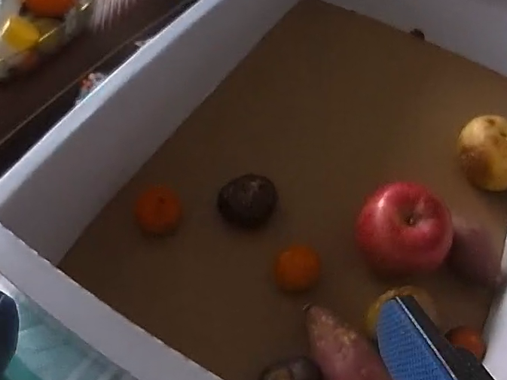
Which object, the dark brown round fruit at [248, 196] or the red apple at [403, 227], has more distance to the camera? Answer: dark brown round fruit
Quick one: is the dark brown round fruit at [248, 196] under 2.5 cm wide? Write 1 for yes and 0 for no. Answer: 0
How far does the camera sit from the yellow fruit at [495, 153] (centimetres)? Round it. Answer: 31
